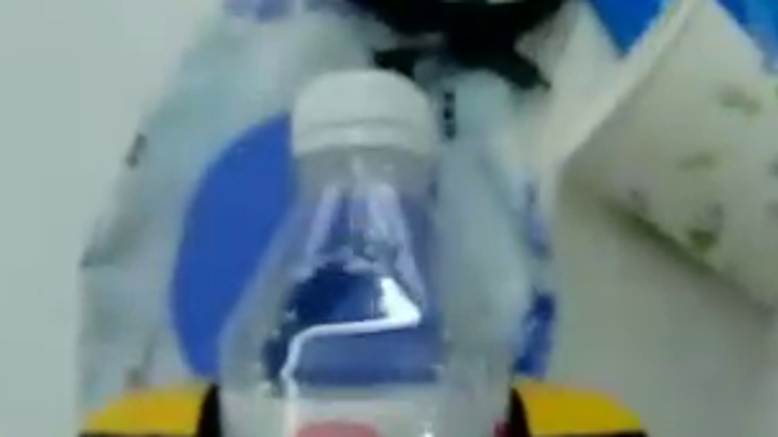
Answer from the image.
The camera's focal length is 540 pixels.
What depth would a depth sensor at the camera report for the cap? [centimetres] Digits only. 11.1
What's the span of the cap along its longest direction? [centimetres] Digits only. 3.0
